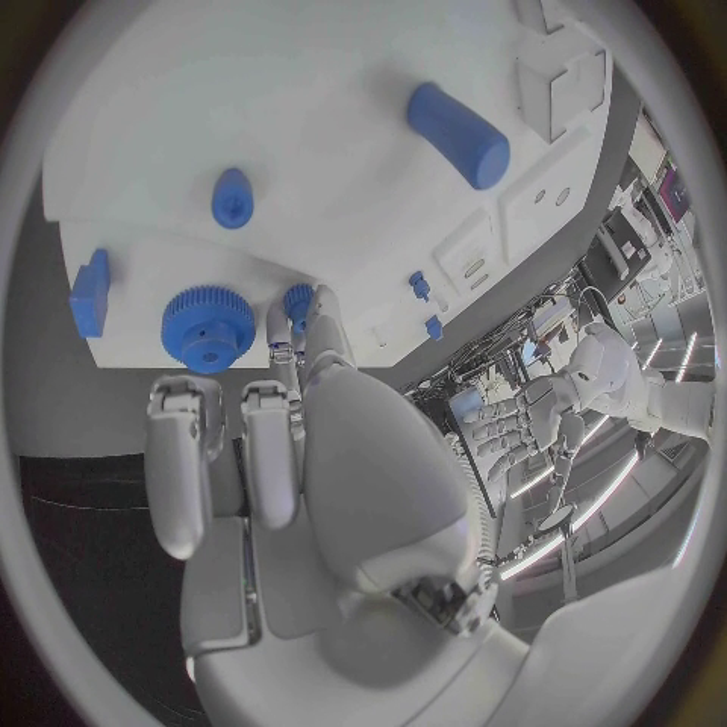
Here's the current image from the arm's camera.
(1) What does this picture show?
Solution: A robotic hand is gripping a small blue gear at a white board fitted with several blue parts.
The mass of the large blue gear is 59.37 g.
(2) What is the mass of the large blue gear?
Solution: The large blue gear has a mass of 59.37 g.
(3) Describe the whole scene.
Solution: A grey and silver robotic hand reaches toward a white board that holds blue gears, pegs and other blue pieces. Another robotic hand and arm are visible on the right, along with cables and equipment. The view is curved and has a dark rounded border, as if seen through a wide-angle lens.
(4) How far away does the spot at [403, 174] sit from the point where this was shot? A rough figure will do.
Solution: ~8 cm
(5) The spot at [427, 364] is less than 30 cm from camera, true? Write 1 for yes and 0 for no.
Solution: 0
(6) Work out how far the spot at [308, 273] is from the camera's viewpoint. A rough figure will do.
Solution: ~11 cm
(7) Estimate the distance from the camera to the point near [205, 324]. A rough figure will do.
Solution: ~10 cm
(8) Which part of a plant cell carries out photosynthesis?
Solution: The chloroplast
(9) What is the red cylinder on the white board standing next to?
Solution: The cylinder on the white board is blue, not red, and it stands near some white raised plates.
